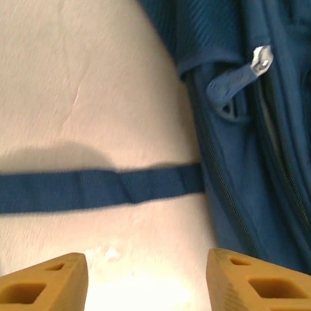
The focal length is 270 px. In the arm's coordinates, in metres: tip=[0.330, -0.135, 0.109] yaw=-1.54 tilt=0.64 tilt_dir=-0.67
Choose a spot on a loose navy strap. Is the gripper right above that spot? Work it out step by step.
Loose navy strap: pixel (90, 189)
Spot straight below the gripper: (82, 218)
Error right in the image ≈ -0.002 m
Error up in the image ≈ 0.020 m
Image right, in the arm's axes = (cos(yaw), sin(yaw)) = (cos(-1.54), sin(-1.54)) = (0.031, -1.000)
Image up, in the arm's axes = (-sin(yaw), cos(yaw)) = (1.000, 0.031)
Move = error right × image right + error up × image up = -0.002 × (0.031, -1.000) + 0.020 × (1.000, 0.031) = (0.020, 0.003) m
Goal = tip + move = (0.330, -0.135) + (0.020, 0.003) = (0.350, -0.132) m
Length of the move = √(0.020² + 0.003²) = 0.02022 m
Lined up (within 0.02 m)? 0.02022 ≥ 0.02, so no
